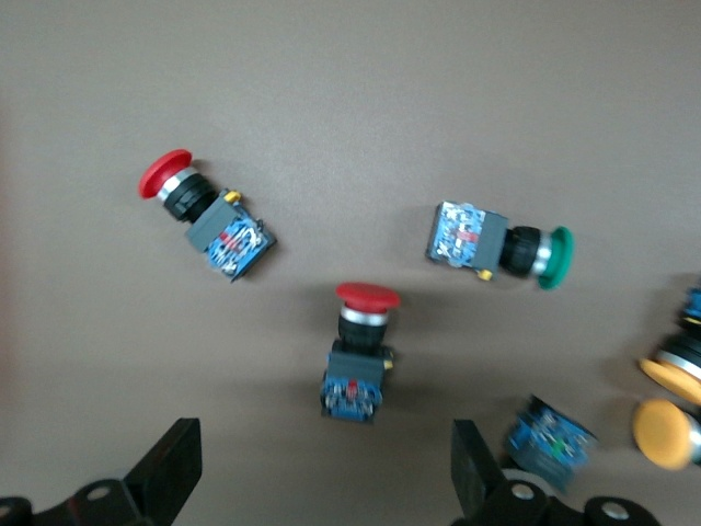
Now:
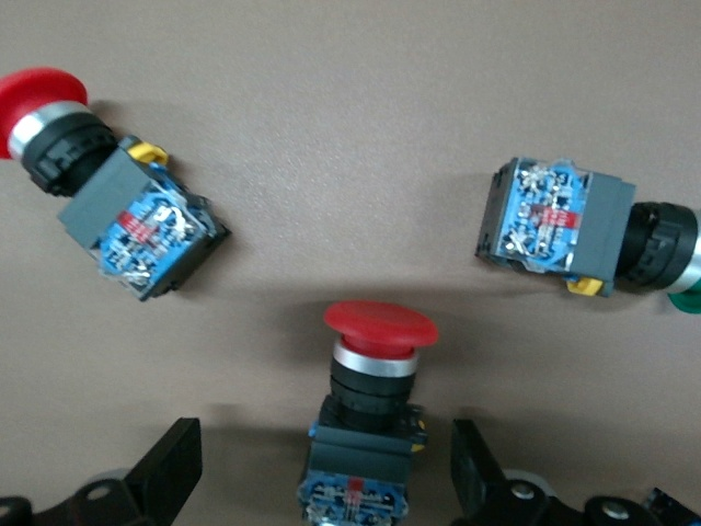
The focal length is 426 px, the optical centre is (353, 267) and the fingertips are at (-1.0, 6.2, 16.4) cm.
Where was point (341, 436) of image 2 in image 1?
[345, 357]
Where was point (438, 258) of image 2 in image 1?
[403, 256]
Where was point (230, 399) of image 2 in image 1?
[277, 343]
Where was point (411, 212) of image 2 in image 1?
[386, 229]
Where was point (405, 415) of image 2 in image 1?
[381, 348]
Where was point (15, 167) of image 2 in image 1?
[147, 201]
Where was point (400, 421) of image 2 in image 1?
[378, 350]
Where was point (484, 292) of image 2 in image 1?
[430, 277]
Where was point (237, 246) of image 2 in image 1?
[281, 249]
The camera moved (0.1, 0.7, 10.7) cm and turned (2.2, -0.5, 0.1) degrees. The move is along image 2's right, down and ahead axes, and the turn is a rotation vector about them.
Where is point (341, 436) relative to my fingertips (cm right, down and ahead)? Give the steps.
Same point in image 1: (345, 357)
Lens distortion: small
With the camera's turn undone = (345, 357) rotated by (-2.2, 0.5, -0.1) degrees = (349, 374)
Parallax in y = 374 - 436 = -62 px
Pixels from centre = 374 - 267 = 107 px
Depth = (focal length * move down - pixels from centre * move ahead) / parallax = (426 * 0.7 - 107 * 10.7) / (-62) = (298.2 - 1144.9) / (-62) = -846.7 / (-62) = 13.7 cm
Right of the camera = (x - centre x) * depth / focal length = (341 - 353) * 13.7 / 426 = -0.4 cm
Down from the camera = (y - centre y) * depth / focal length = (436 - 267) * 13.7 / 426 = 5.4 cm
From the fingertips = (right, down, depth) - fingertips = (-0.4, 5.4, 13.7) - (-1.0, 6.2, 16.4) = (0.6, -0.8, -2.7) cm
Is that point where the fingertips would close? maybe
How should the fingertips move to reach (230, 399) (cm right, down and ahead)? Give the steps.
Same point in image 1: (277, 343)
Lens distortion: small
With the camera's turn undone = (277, 343) rotated by (-2.2, 0.5, -0.1) degrees = (280, 360)
Parallax in x = 280 - 230 = 50 px
Pixels from centre = 280 - 353 = -73 px
Depth = (focal length * move right - pixels from centre * move ahead) / parallax = (426 * 0.1 - (-73) * 10.7) / 50 = (42.6 - (-781.1)) / 50 = 823.7 / 50 = 16.5 cm
Right of the camera = (x - centre x) * depth / focal length = (230 - 353) * 16.5 / 426 = -4.8 cm
Down from the camera = (y - centre y) * depth / focal length = (399 - 267) * 16.5 / 426 = 5.1 cm
From the fingertips = (right, down, depth) - fingertips = (-4.8, 5.1, 16.5) - (-1.0, 6.2, 16.4) = (-3.8, -1.1, 0.1) cm
Is that point where the fingertips would close? maybe
